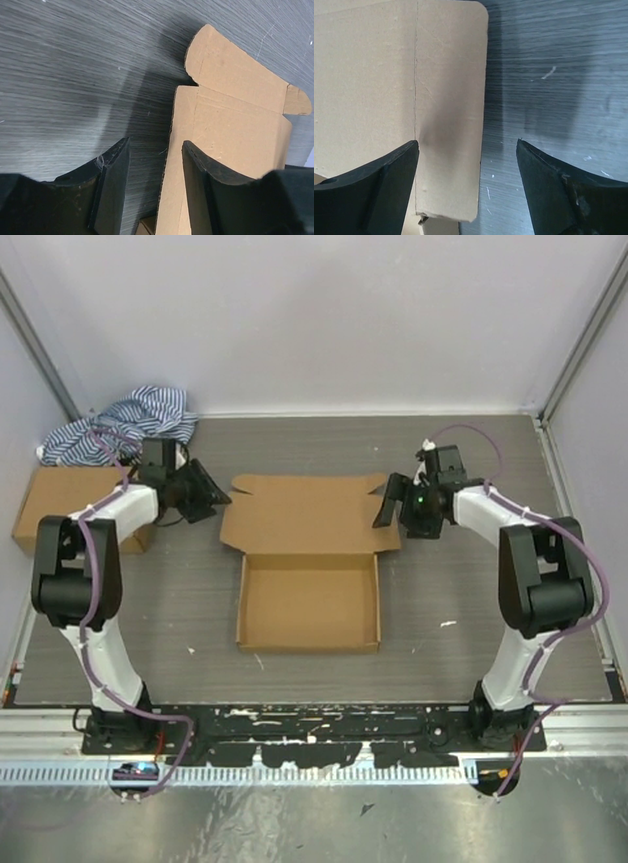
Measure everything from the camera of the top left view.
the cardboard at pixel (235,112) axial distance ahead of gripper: 8.8 cm
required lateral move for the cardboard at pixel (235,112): Right
